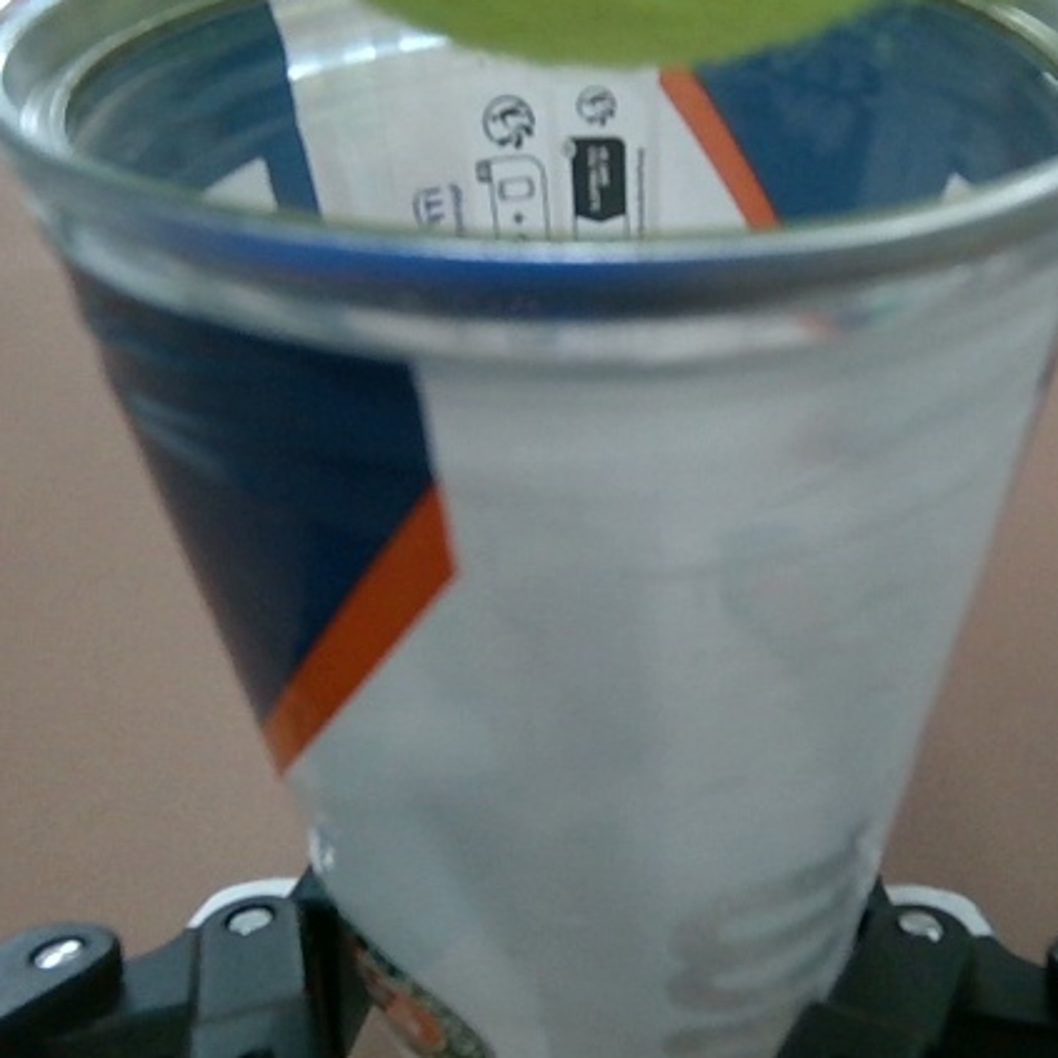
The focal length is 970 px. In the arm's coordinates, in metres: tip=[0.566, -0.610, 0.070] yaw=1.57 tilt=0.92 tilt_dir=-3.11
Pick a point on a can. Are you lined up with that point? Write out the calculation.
Can: pixel (604, 564)
Spot straight below the gripper: (636, 1013)
Error right in the picture ≈ 0.013 m (as if seen from straight overhead; perspective puts the point's pixel left of the landing spot)
Error up in the picture ≈ -0.032 m (as if seen from straight overhead; perspective puts the point's pixel above the landing spot)
Picture right, in the arm's axes = (cos(yaw), sin(yaw)) = (cos(1.57), sin(1.57)) = (0.001, 1.000)
Picture up, in the arm's axes = (-sin(yaw), cos(yaw)) = (-1.000, 0.001)
Move = error right * picture right + error up * picture up = 0.013 * (0.001, 1.000) + (-0.032) * (-1.000, 0.001) = (0.032, 0.013) m
Goal = tip + move = (0.566, -0.610) + (0.032, 0.013) = (0.598, -0.597) m
Distance to move = sqrt(0.032^2 + 0.013^2) = 0.035 m
Lined up (within 0.02 m)? 0.035 >= 0.02, so no
